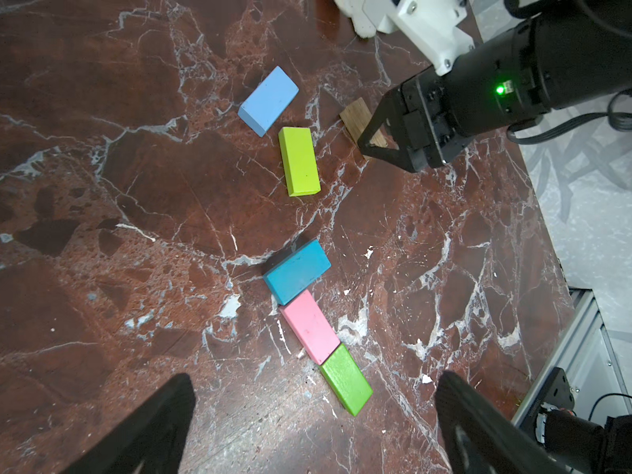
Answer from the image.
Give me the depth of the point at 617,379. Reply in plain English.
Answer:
Roughly 22.2 in from the viewpoint.
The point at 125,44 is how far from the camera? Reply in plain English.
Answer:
Somewhere near 8.4 in.
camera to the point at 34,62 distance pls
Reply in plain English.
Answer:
7.3 in.
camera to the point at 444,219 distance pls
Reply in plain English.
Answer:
It's about 14.6 in away.
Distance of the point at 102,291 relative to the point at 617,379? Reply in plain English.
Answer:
Around 35.8 in, point to point.
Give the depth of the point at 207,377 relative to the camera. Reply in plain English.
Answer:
I'd estimate 8.4 in.
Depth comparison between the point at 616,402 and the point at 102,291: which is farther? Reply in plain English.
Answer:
That's the point at 616,402.
